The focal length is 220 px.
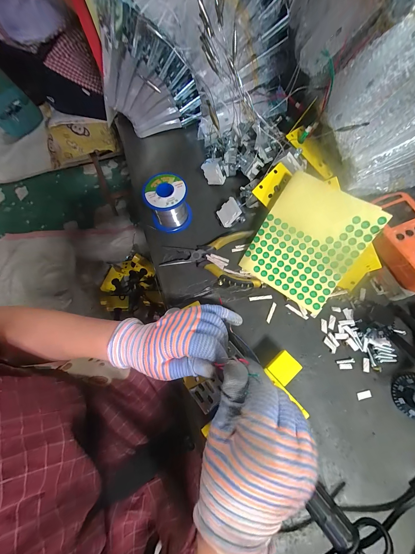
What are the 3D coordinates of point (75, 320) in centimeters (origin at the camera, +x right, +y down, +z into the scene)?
(-17.3, 5.8, 29.6)

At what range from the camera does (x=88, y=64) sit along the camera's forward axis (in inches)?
30.29

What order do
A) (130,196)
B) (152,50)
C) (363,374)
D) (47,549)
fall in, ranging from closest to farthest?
(47,549)
(363,374)
(152,50)
(130,196)

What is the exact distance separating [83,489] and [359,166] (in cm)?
49.2

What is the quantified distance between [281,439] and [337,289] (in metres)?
0.237

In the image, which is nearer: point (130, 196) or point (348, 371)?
point (348, 371)

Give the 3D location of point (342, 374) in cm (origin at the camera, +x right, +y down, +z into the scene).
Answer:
(17.3, 12.5, 28.8)

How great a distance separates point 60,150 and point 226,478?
113.6 centimetres

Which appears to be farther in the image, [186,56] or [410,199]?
[186,56]

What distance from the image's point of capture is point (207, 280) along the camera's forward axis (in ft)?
1.119

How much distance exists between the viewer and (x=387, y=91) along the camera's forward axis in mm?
247

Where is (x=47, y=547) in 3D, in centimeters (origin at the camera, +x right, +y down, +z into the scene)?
(-11.3, 19.2, 15.9)

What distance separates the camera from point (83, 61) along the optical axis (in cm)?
77.1

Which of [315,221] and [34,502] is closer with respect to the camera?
[34,502]

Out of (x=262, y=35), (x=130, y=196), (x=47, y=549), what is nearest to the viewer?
(x=47, y=549)

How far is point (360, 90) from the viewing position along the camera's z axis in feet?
0.868

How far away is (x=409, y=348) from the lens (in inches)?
11.52

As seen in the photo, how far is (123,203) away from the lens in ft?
4.352

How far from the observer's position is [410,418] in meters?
0.270

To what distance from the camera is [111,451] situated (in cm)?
28.7

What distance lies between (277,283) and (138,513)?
32.8 centimetres

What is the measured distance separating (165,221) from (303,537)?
42.2 centimetres

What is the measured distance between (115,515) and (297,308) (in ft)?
1.079
